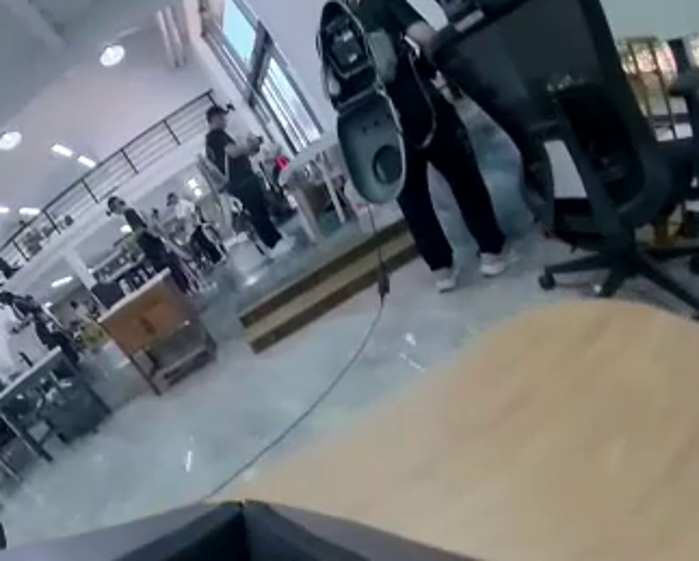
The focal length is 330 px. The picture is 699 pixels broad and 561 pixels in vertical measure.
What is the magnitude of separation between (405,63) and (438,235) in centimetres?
72.9

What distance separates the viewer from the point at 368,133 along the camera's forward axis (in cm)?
139.9

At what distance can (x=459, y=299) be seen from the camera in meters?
1.557

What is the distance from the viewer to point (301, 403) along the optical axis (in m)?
1.317

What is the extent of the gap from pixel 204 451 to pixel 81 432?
187.4 cm

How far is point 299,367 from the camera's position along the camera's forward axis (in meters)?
1.602

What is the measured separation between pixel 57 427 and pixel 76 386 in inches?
19.68

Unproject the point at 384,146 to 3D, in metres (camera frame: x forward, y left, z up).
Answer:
(1.399, -0.158, 0.555)

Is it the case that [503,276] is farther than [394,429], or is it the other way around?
[503,276]

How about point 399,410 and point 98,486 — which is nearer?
point 399,410

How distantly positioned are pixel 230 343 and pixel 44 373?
154.3 centimetres

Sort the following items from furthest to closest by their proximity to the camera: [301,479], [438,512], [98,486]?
[98,486]
[301,479]
[438,512]

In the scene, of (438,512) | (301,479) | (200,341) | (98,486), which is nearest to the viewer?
(438,512)

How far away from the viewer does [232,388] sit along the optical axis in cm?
166.6

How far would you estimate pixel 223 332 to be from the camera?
2.474 metres

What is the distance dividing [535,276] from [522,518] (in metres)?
1.375

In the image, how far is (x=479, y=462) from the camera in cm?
33.9

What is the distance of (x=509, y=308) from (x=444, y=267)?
388 mm

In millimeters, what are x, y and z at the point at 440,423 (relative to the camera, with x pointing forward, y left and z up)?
(410, -125, -178)

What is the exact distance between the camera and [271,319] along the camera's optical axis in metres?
2.100

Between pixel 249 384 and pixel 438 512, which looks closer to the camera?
pixel 438 512

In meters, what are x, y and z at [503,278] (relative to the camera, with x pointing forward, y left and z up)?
(1.554, -0.709, 0.025)

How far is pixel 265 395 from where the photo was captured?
1.486 metres
